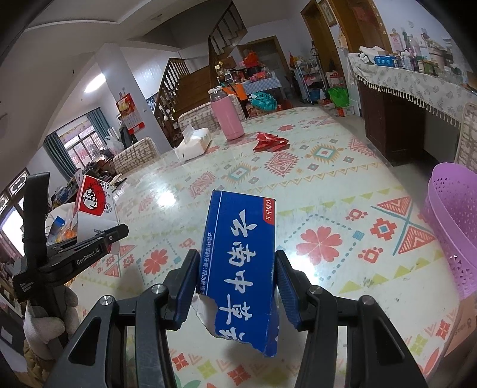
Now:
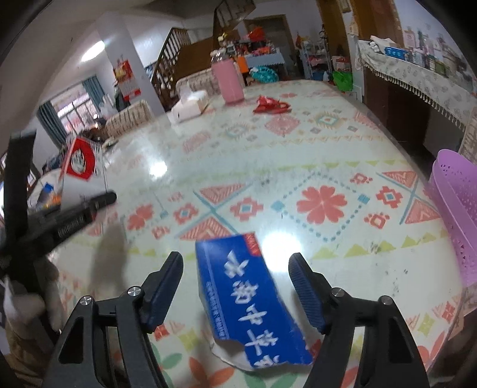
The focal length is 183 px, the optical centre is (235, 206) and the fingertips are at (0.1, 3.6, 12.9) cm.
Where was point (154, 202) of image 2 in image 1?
[168, 248]
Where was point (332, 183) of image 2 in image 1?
[328, 223]
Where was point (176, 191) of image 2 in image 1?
[187, 238]
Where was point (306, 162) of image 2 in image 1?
[305, 204]
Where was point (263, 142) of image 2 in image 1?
[264, 184]
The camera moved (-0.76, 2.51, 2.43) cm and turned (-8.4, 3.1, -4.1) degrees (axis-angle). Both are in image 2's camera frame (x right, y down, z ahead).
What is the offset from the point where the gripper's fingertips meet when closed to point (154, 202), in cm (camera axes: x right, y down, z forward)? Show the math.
In image 1: (168, 248)
Lens distortion: too large to triangulate
Estimated depth ≈ 26.6 cm
Right of the camera ≈ -12.5 cm
Down from the camera ≈ -0.6 cm
Offset = (right, down, depth) - fingertips = (-12.5, -0.6, 26.6) - (0.1, 3.6, 12.9) = (-12.6, -4.2, 13.7) cm
Between the fingers? no
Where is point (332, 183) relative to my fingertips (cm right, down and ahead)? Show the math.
In image 1: (328, 223)
Lens distortion: too large to triangulate
Estimated depth ≈ 18.9 cm
Right of the camera ≈ 11.2 cm
Down from the camera ≈ -2.6 cm
Offset = (right, down, depth) - fingertips = (11.2, -2.6, 18.9) - (0.1, 3.6, 12.9) = (11.1, -6.2, 6.0) cm
Between the fingers? no
